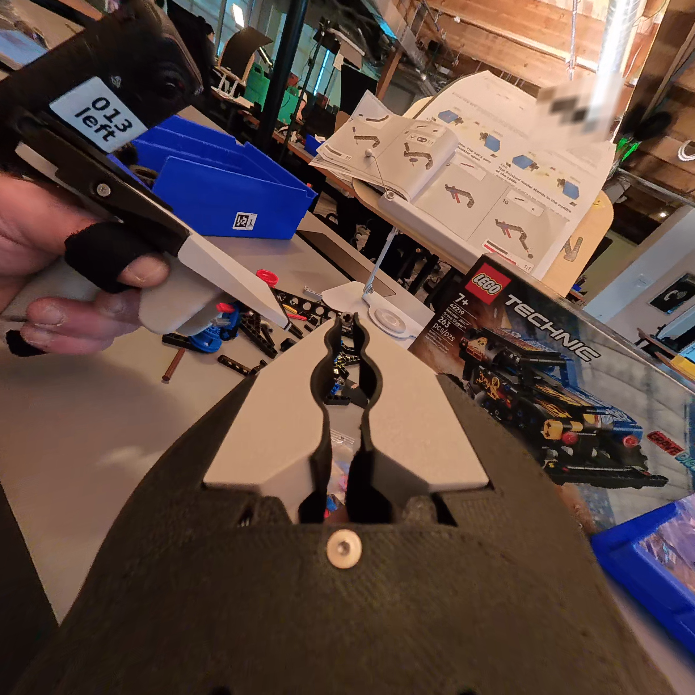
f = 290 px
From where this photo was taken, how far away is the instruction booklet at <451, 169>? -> 412 millimeters
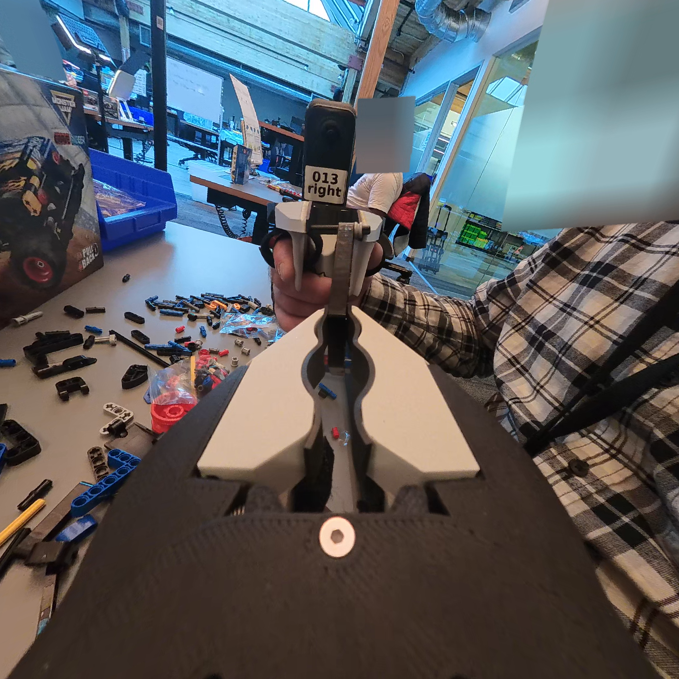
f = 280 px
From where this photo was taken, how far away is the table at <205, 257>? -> 512 millimeters
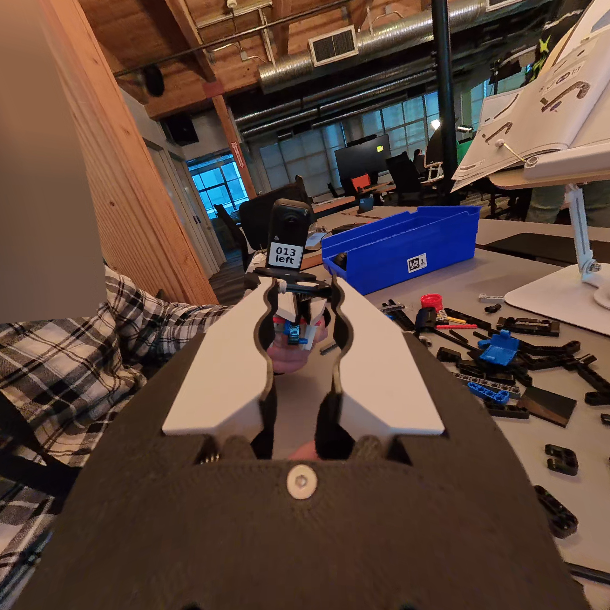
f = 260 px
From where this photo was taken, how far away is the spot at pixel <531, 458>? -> 190 millimeters
